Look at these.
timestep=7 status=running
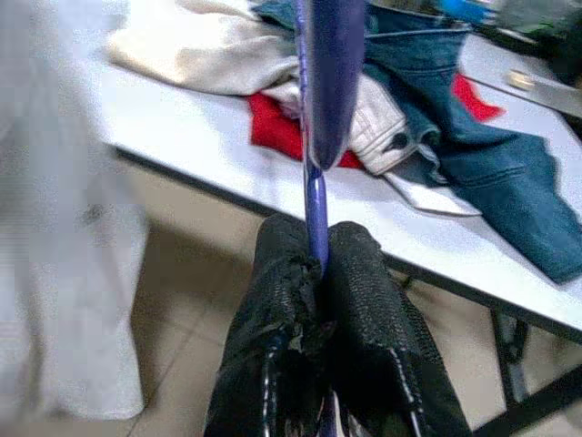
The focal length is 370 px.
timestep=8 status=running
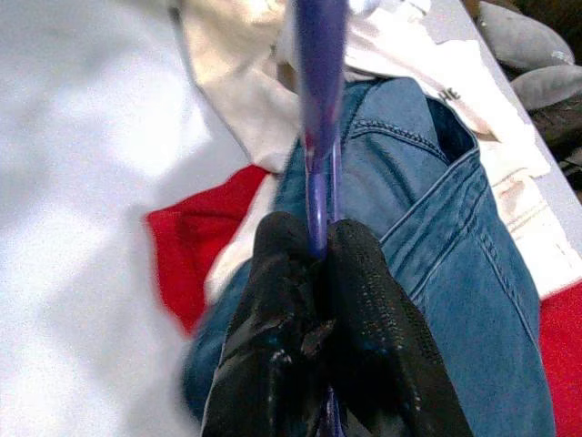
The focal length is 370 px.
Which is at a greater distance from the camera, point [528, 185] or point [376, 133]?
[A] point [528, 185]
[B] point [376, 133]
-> [A] point [528, 185]
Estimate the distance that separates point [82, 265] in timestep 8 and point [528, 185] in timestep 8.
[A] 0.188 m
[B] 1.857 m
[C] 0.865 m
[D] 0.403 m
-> [D] 0.403 m
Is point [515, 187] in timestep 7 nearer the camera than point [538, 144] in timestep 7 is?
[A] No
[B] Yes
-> [B] Yes
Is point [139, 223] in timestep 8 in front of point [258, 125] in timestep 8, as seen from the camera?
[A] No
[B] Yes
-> [B] Yes
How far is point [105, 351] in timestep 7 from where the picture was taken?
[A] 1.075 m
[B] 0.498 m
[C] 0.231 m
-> [B] 0.498 m
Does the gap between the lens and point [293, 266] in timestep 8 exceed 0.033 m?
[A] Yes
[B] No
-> [A] Yes
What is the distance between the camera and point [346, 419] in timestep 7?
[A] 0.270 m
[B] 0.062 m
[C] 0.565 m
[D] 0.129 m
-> [B] 0.062 m
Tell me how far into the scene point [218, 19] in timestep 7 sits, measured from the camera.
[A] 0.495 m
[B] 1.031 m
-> [A] 0.495 m
